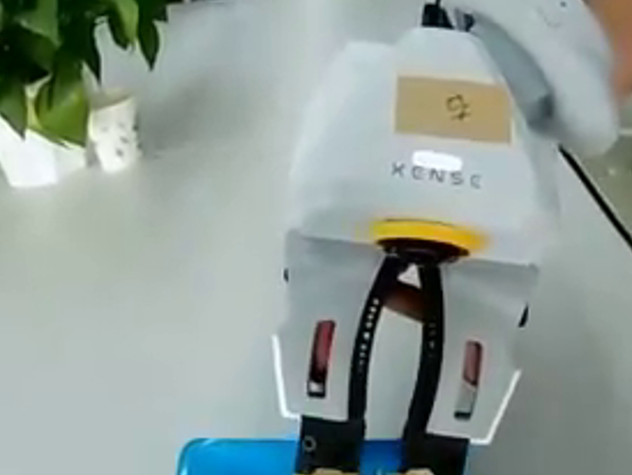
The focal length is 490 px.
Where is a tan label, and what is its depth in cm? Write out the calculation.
Position in the image: (434, 104)
Edges: (397, 103), (510, 115)
Apparent size = √((510 - 397)² + (115 - 103)²) = 114 px
Physical size ≈ 2.5 cm
Depth = focal length · physical size / apparent size = 490 · 2.5 / 114 = 10.7 cm
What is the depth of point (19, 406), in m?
0.25
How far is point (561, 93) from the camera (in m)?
0.10
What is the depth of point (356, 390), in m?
0.16
